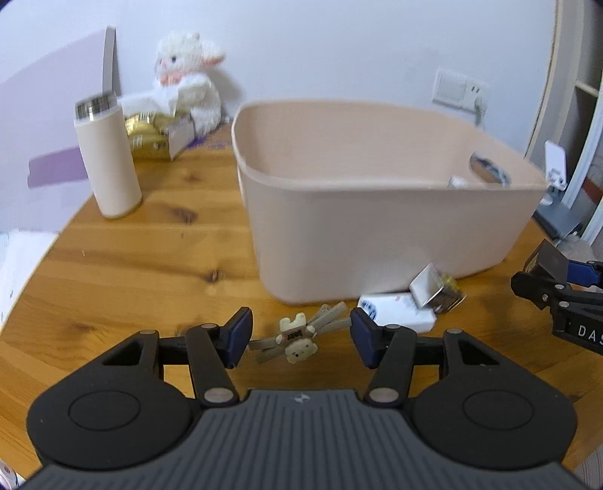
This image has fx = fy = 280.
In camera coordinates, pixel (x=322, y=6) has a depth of 17.2 inches.
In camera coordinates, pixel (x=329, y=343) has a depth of 8.0 inches.
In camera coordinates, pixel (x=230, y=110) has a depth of 23.6 inches.
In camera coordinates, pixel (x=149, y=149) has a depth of 16.4 inches.
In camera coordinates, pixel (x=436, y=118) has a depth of 12.7 inches.
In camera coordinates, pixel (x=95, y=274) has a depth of 9.2 inches.
